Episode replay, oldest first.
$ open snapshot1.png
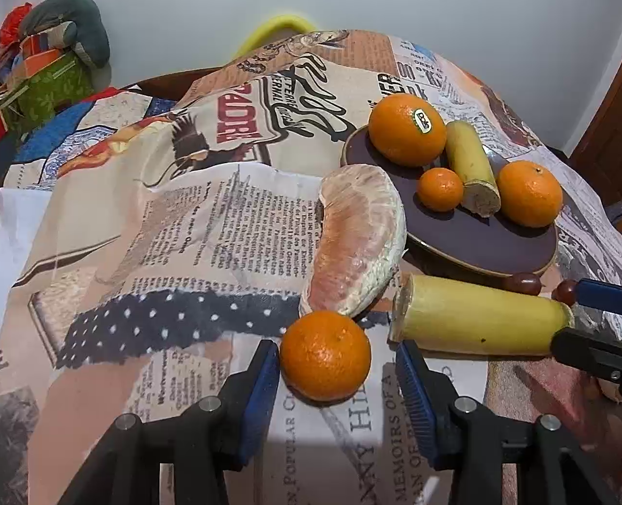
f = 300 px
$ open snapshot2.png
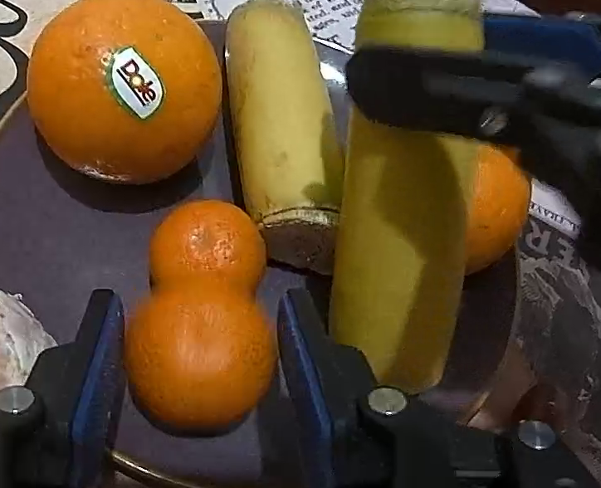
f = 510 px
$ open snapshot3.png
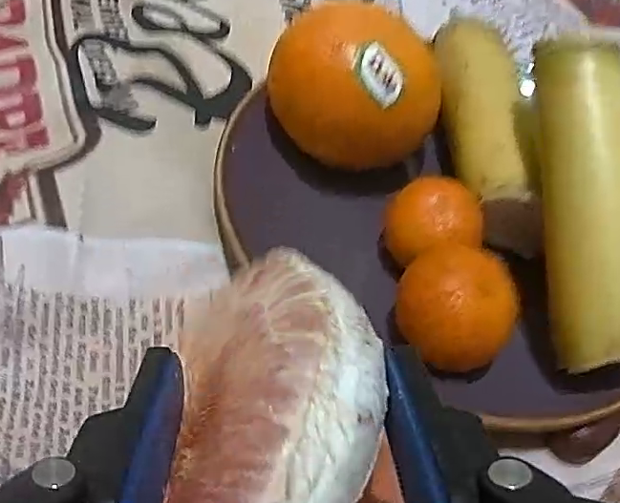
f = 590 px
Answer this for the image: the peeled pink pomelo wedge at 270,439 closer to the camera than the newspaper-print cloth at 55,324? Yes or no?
Yes

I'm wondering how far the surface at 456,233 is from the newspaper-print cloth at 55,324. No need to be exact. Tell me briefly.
Looks like 13 cm.

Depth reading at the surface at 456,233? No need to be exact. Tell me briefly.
It's roughly 19 cm from the lens.

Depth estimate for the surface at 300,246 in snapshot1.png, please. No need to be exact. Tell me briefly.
17 cm.

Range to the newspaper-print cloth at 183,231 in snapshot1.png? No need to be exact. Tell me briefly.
16 cm.

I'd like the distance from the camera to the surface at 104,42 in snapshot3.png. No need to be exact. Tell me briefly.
Maybe 28 cm.

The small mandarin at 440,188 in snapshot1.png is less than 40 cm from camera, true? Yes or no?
Yes

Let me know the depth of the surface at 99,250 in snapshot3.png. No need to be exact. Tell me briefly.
The surface at 99,250 in snapshot3.png sits about 18 cm away.

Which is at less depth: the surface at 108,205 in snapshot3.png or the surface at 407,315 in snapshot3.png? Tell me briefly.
Pretty sure it's the surface at 407,315 in snapshot3.png.

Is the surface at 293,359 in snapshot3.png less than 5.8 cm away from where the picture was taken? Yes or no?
No

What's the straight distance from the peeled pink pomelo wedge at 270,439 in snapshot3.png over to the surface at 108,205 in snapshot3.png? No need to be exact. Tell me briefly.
Around 12 cm, point to point.

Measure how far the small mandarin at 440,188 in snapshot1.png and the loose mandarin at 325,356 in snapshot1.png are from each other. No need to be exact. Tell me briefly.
I'd say 15 cm.

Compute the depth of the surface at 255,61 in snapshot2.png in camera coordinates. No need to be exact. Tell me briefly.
The camera is 18 cm from the surface at 255,61 in snapshot2.png.

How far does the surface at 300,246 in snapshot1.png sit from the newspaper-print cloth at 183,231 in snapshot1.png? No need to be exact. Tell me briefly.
Best guess: 7 cm.

